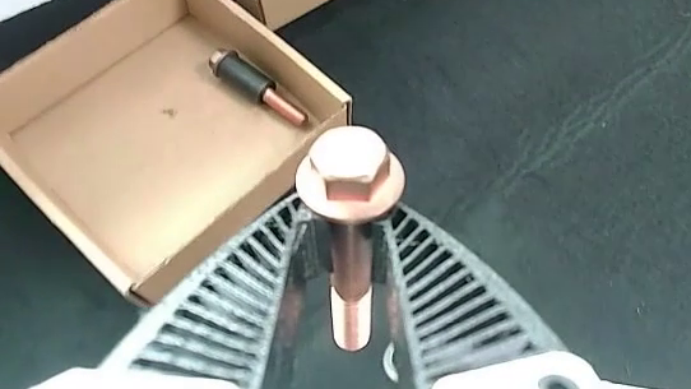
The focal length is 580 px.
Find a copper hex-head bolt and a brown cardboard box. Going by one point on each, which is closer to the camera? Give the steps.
Copper hex-head bolt: at (349, 179), depth ≈ 11.0 cm
Brown cardboard box: at (145, 160), depth ≈ 33.2 cm
Depths: 11.0 < 33.2
Closer to the camera: copper hex-head bolt
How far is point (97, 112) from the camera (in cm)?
34.5
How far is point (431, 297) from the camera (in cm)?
9.8
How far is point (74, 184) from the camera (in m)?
0.320
